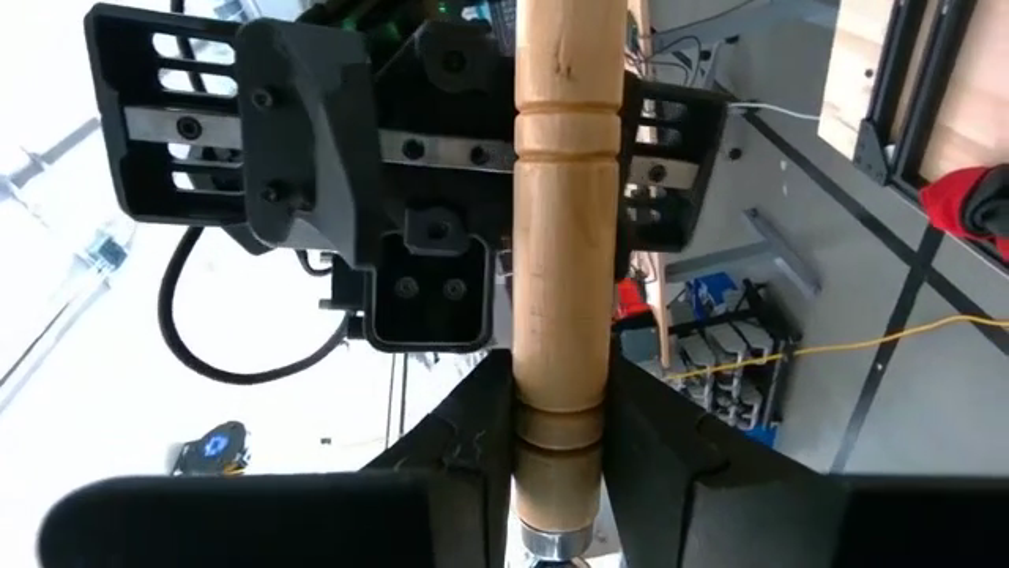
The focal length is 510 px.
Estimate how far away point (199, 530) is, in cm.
3.6
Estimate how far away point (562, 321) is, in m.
0.082
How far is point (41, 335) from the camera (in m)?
2.287
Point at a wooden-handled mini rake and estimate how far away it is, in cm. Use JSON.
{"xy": [563, 269], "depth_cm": 8.0}
